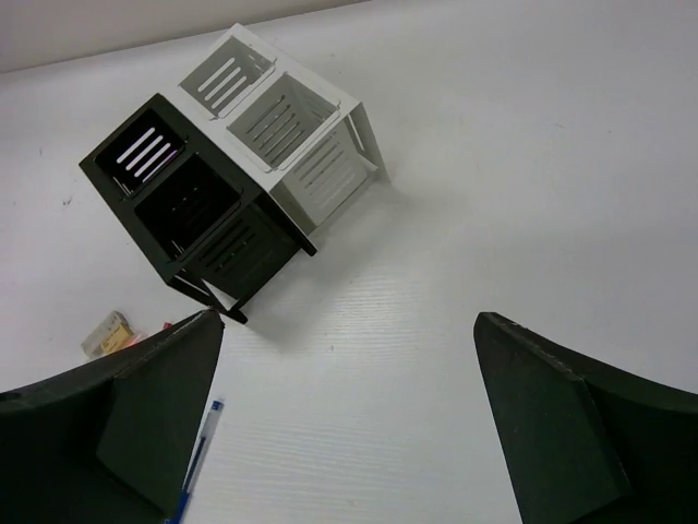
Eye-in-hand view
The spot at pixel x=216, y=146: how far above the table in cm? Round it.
13 cm
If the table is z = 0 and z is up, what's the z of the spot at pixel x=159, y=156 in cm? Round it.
8 cm
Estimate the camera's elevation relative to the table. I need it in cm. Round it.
39 cm
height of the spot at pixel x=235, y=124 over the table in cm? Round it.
13 cm
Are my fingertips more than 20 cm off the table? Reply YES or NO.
YES
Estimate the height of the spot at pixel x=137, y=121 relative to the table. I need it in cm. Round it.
13 cm
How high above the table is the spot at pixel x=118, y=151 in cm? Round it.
12 cm
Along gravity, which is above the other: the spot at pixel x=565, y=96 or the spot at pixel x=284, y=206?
The spot at pixel x=284, y=206
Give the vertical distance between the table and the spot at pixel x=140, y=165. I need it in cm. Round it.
9 cm
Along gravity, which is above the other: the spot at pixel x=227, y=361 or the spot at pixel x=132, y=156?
The spot at pixel x=132, y=156
